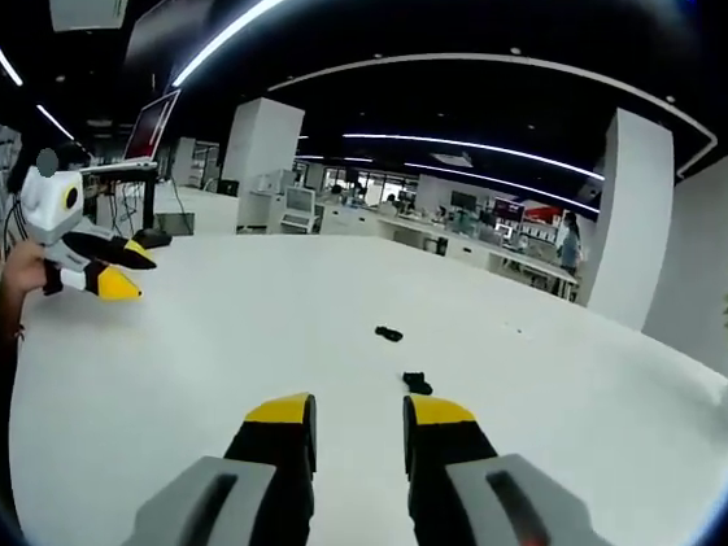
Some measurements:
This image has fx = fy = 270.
Q: Is the spot at pixel x=496, y=346 in front of the spot at pixel x=328, y=388, as seen from the camera?
(1) No
(2) Yes
A: 1
Q: Distance of the spot at pixel x=162, y=271 relative to the spot at pixel x=578, y=175?
(1) 341.0 cm
(2) 548.4 cm
(3) 212.0 cm
A: 2
Q: is the spot at pixel x=578, y=175 nearer to camera compared to the spot at pixel x=404, y=135
(1) No
(2) Yes
A: 2
Q: how far apart the spot at pixel x=328, y=388 and the spot at pixel x=427, y=405
(1) 19.8 cm
(2) 13.2 cm
(3) 8.7 cm
A: 2
Q: distance camera the spot at pixel x=427, y=405
(1) 6.2 cm
(2) 9.1 cm
(3) 13.3 cm
A: 2
Q: distance the spot at pixel x=413, y=371 and the spot at pixel x=404, y=135
(1) 1487.4 cm
(2) 319.9 cm
(3) 533.9 cm
(4) 891.2 cm
A: 3
Q: what is distance of the spot at pixel x=162, y=271 to the camera
(1) 22.5 cm
(2) 34.6 cm
(3) 14.6 cm
A: 2
